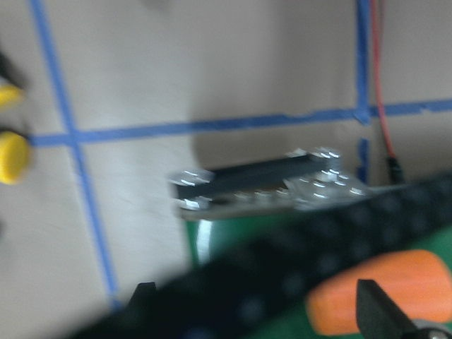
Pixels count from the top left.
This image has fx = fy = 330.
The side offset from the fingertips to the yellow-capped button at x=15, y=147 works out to 18 centimeters left.
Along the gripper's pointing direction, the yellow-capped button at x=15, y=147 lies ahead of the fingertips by 10 centimeters.
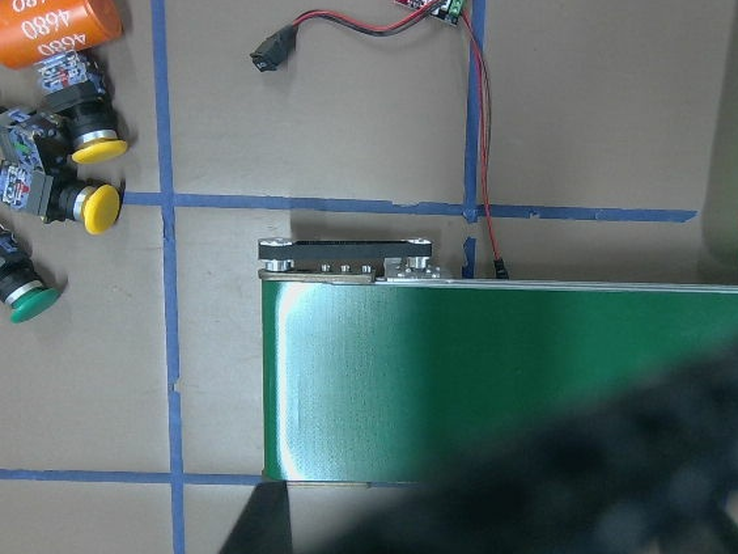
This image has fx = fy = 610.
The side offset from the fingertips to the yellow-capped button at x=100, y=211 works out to 26 centimeters left.
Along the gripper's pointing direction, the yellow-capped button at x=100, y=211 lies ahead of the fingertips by 30 centimeters.
